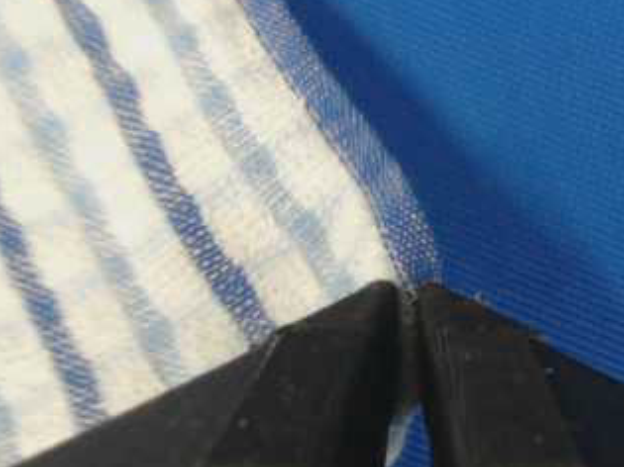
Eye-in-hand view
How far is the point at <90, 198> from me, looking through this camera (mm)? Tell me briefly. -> Its depth is about 193 mm.
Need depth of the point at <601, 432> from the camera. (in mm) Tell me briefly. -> It's about 97 mm away.
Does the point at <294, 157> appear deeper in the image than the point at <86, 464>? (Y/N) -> Y
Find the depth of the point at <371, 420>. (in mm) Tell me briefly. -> About 122 mm from the camera.
